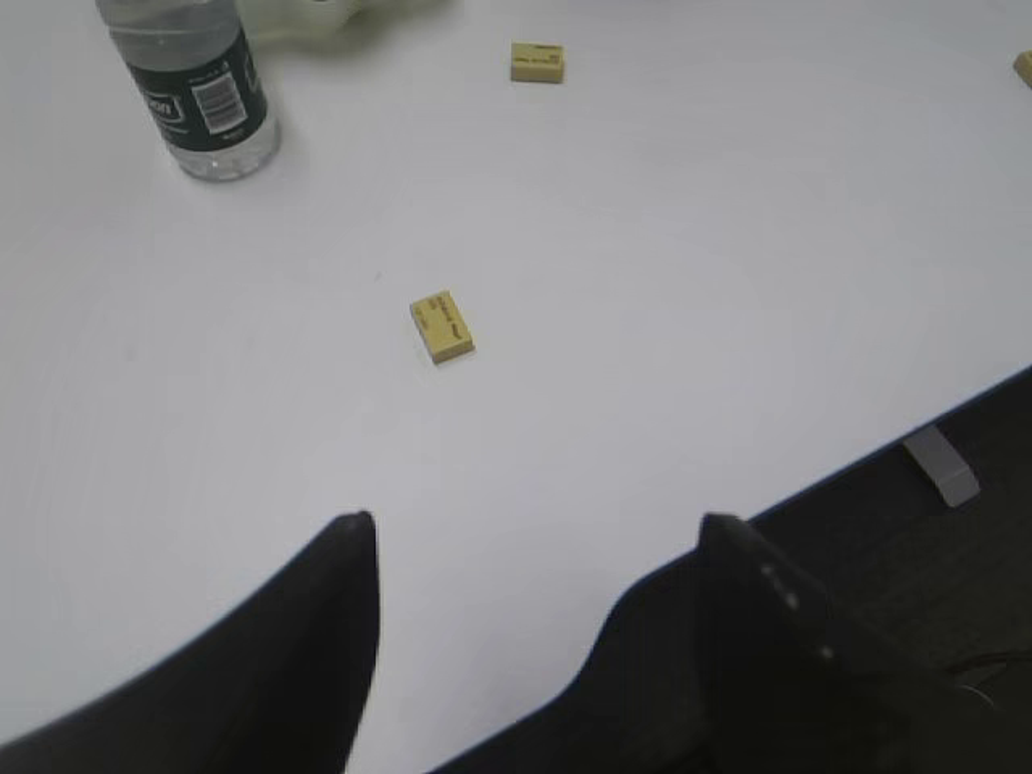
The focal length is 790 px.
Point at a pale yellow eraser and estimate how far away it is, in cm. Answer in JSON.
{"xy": [1023, 63], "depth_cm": 49.1}
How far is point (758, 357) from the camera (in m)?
0.392
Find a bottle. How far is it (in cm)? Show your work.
Position in the image: (184, 49)
Edge pixels: (146, 99), (248, 52)
Apparent size = √((248 − 146)² + (99 − 52)²) = 112 px
Physical size ≈ 5.5 cm
Distance from the camera = focal length × physical size / apparent size = 790 × 5.5 / 112 = 38.8 cm
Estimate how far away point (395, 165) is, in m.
0.452
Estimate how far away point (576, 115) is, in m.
0.473
